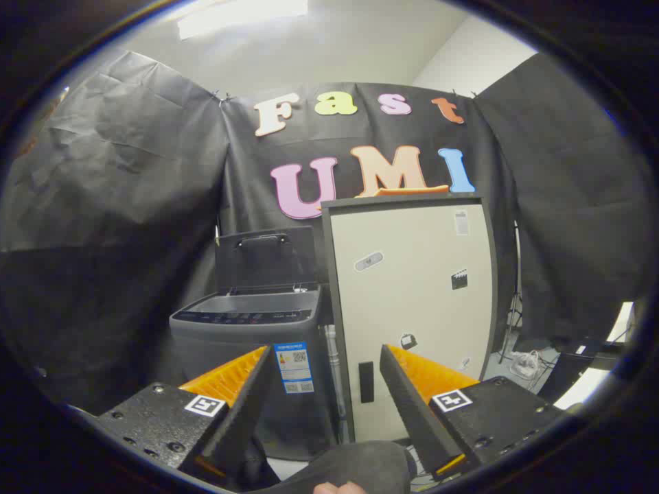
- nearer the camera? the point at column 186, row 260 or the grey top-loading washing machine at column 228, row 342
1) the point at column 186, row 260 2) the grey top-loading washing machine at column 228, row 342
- 2) the grey top-loading washing machine at column 228, row 342
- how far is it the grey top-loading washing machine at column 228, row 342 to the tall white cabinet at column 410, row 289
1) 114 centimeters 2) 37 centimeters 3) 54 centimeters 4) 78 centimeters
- 2) 37 centimeters
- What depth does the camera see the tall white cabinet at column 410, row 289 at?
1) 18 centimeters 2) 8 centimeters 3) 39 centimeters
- 3) 39 centimeters
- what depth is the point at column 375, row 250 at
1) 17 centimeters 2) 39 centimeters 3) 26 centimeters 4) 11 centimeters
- 2) 39 centimeters
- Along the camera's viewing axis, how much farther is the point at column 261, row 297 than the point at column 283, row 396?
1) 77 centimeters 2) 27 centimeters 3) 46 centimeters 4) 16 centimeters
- 2) 27 centimeters
